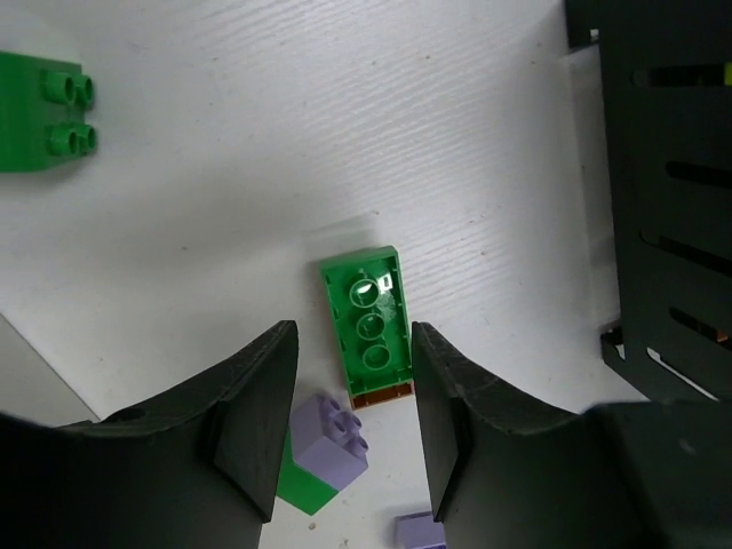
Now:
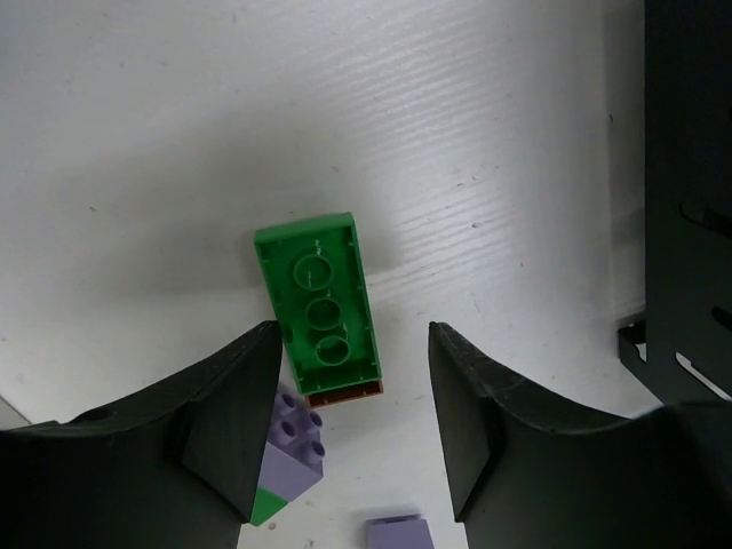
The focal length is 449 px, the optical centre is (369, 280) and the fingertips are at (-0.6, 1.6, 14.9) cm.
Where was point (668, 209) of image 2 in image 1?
[630, 235]
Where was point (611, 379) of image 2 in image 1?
[596, 378]
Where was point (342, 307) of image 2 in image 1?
[385, 321]
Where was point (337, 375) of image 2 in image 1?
[381, 378]
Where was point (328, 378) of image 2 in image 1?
[373, 380]
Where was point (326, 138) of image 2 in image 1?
[369, 189]
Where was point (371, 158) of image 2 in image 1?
[403, 203]
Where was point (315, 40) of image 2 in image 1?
[362, 117]
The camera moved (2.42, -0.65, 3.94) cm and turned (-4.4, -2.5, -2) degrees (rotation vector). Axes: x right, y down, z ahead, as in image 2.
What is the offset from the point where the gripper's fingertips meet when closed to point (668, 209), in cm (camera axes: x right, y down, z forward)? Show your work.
Match in image 1: (630, 235)
Lens distortion: small
Without the rotation = (630, 235) rotated by (4.4, 2.5, 2) degrees = (662, 208)
Parallax in x = 662 − 668 = -6 px, too small to triangulate
Estimated depth ≈ 14.9 cm
Right of the camera ≈ 10.1 cm
Down from the camera ≈ -2.4 cm
Offset = (right, down, depth) − fingertips = (10.1, -2.4, 14.9) − (-0.6, 1.6, 14.9) = (10.7, -4.0, 0.0) cm
Between the fingers? no
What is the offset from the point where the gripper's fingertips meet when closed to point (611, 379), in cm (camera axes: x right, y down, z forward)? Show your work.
Match in image 1: (596, 378)
Lens distortion: small
Without the rotation = (596, 378) rotated by (4.4, 2.5, 2) degrees = (615, 352)
Parallax in y = 352 − 379 = -27 px
Pixels from centre = 352 − 280 = 72 px
Depth = (focal length × move down − pixels from centre × move ahead) ÷ parallax = (449 × (-0.65) − 72 × 3.94) ÷ (-27) = (-291.85 − 283.68) ÷ (-27) = -575.53 ÷ (-27) = 21.3 cm
Right of the camera = (x − centre x) × depth ÷ focal length = (611 − 369) × 21.3 ÷ 449 = 11.5 cm
Down from the camera = (y − centre y) × depth ÷ focal length = (379 − 280) × 21.3 ÷ 449 = 4.7 cm
Offset = (right, down, depth) − fingertips = (11.5, 4.7, 21.3) − (-0.6, 1.6, 14.9) = (12.1, 3.1, 6.4) cm
Between the fingers? no
